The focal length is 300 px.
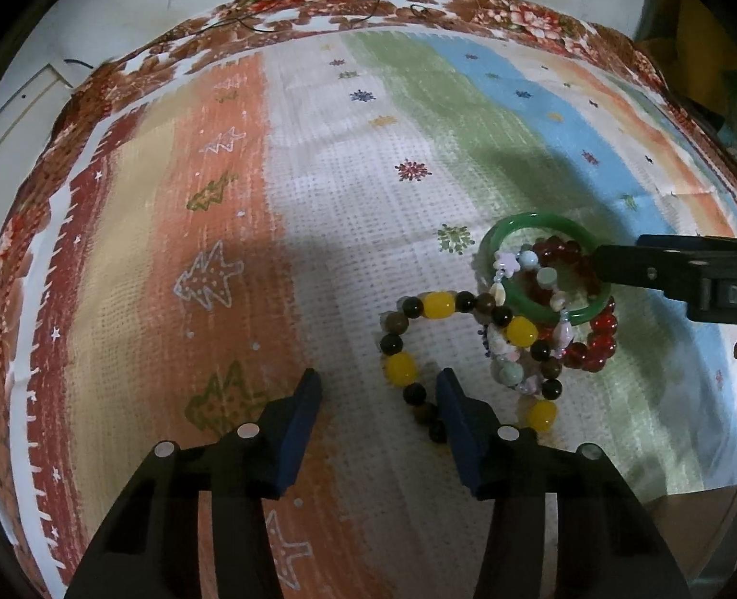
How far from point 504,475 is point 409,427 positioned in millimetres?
57

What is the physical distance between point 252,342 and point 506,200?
6.65 inches

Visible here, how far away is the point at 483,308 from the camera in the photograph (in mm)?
125

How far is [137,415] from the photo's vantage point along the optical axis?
110 millimetres

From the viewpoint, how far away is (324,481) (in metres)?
0.10

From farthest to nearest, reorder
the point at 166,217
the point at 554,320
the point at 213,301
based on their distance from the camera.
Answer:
the point at 166,217 → the point at 213,301 → the point at 554,320

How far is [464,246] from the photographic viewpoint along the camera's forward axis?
15.1 cm

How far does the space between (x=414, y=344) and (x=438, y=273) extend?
0.04m

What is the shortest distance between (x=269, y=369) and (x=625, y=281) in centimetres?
17.2

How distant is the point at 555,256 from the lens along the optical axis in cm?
14.5

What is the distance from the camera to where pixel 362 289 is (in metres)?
0.14

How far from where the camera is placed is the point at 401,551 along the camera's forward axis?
0.283 ft

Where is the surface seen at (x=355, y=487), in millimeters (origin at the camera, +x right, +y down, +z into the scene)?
(-6, 75, 101)

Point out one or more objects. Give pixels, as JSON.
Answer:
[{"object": "pale charm bracelet", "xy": [521, 323]}, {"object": "floral sheet", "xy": [421, 7]}, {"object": "green bangle", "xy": [541, 271]}, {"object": "red bead bracelet", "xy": [594, 343]}]

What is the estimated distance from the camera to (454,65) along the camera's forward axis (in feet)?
0.87

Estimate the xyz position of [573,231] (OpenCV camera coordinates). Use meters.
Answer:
(0.122, -0.041, 0.141)

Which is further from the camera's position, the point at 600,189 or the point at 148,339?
the point at 600,189
